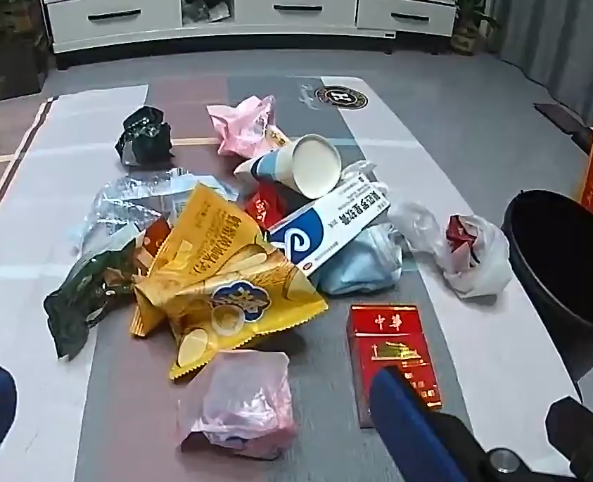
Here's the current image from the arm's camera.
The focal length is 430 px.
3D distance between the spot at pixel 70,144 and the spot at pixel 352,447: 19in
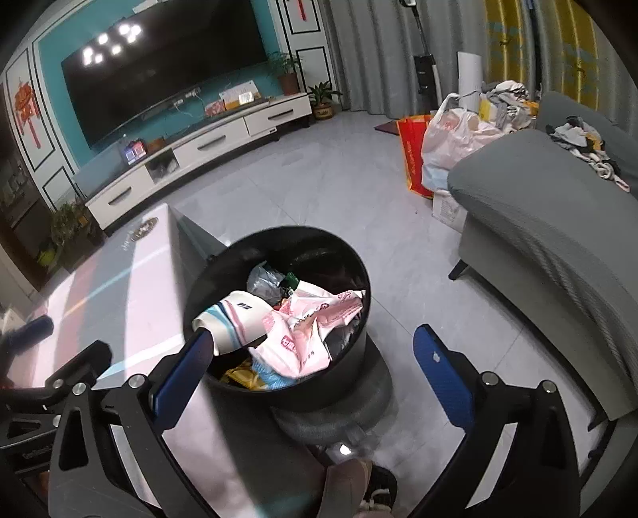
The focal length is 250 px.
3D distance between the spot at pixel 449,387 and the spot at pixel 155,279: 16in
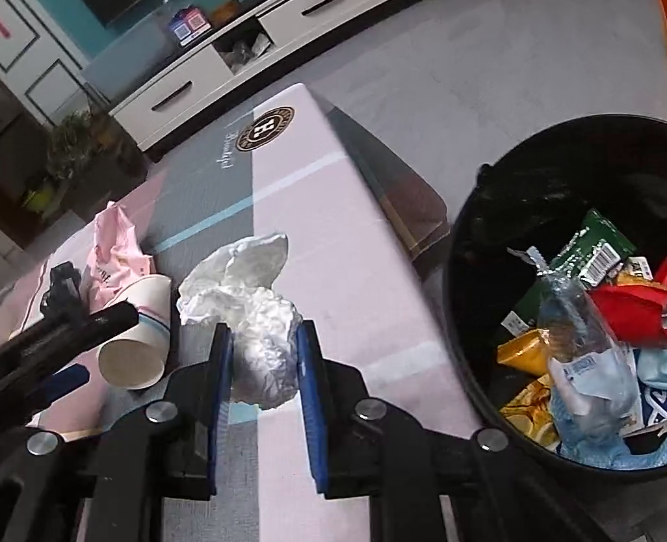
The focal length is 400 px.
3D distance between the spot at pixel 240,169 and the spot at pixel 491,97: 34in
